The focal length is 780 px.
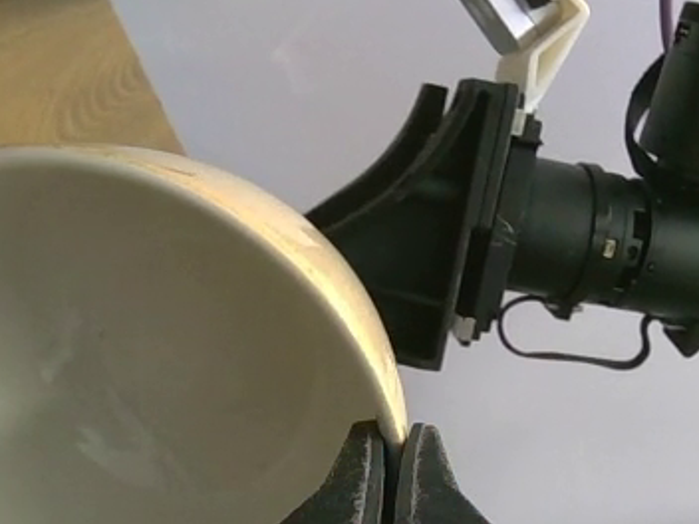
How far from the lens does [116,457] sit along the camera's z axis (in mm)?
183

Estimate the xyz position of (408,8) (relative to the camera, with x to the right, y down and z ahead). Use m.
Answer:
(0.044, -0.182, 0.581)

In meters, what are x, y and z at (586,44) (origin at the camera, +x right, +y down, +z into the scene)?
(0.178, -0.162, 0.584)

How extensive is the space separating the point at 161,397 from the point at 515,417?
58.9cm

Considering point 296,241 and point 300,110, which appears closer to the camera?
point 296,241

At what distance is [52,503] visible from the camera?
0.574 ft

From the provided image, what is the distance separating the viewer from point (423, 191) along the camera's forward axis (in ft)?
0.879

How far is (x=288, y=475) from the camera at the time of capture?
0.176m

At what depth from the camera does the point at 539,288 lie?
310 mm

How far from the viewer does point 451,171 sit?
0.266 m

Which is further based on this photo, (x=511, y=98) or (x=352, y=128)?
(x=352, y=128)

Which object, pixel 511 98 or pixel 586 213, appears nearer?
pixel 511 98

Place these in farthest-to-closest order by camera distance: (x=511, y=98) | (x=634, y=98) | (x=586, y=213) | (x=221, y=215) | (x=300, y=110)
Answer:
(x=300, y=110) → (x=634, y=98) → (x=586, y=213) → (x=511, y=98) → (x=221, y=215)

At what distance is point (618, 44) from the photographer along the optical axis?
58.3 centimetres

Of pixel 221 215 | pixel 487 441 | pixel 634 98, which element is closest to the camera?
pixel 221 215

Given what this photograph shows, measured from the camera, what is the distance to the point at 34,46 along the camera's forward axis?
1.326 feet

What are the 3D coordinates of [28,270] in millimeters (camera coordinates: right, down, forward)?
(-63, 2, 161)

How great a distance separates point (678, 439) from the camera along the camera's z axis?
728 millimetres

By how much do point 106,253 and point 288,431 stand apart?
55 millimetres

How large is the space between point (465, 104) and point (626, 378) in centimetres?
52.2

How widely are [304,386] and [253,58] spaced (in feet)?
1.540

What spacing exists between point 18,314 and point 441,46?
1.563 feet

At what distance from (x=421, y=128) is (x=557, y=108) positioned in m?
0.291
